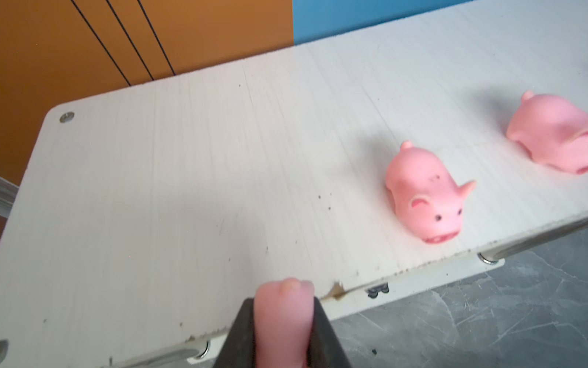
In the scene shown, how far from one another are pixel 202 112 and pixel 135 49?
0.831 ft

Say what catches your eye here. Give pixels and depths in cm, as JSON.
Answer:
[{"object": "pink pig", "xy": [283, 330], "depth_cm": 8.3}, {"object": "shelf", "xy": [173, 167], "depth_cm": 16.9}]

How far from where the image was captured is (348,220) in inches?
5.77

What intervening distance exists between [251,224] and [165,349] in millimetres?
69

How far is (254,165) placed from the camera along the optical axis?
0.548ft

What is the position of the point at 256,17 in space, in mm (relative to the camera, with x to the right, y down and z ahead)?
(-56, -230, 352)

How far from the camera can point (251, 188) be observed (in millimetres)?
159

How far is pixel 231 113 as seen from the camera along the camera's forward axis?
19.1cm

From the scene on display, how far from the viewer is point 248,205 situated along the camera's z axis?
0.153 m

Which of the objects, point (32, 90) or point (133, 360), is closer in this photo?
point (133, 360)

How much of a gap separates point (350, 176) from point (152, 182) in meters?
0.132

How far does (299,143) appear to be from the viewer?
0.572 feet

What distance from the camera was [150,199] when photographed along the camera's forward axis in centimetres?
15.8

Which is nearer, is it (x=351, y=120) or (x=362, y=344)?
(x=351, y=120)

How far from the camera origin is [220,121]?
0.615ft

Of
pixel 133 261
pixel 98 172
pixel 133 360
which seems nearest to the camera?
pixel 133 360

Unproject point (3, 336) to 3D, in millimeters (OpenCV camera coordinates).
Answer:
(-150, 73, 124)
